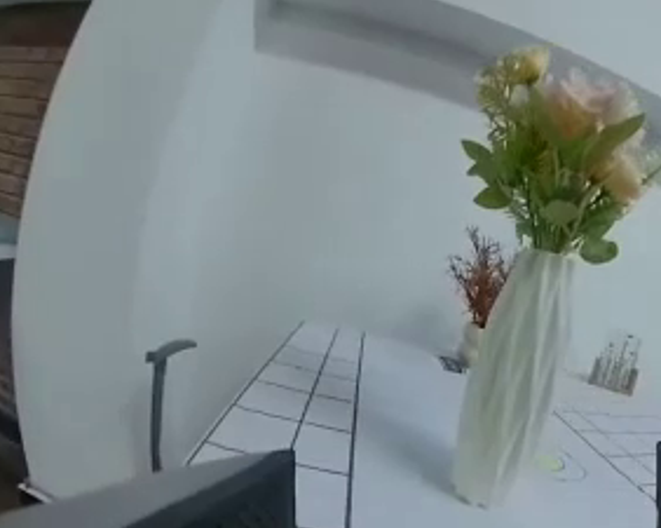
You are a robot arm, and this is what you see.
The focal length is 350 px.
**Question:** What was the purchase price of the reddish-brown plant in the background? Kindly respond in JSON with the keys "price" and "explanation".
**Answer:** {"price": null, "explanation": "The purchase price of the plant cannot be determined from the photograph."}

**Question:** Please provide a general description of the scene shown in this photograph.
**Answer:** A tall, pale vase holding a bouquet of light-coloured flowers and green leaves stands on a white surface marked with dark grid lines. Behind it are a smaller pot with a reddish-brown plant and a small upright object, set against a pale wall. A grey, hammer-like or cane-like object stands upright on the left, and dark parts, probably of the gripper, are visible at the lower edge.

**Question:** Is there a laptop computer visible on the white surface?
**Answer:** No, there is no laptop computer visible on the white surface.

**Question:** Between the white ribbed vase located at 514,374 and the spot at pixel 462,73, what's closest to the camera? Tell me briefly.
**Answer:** The white ribbed vase located at 514,374 is in front.

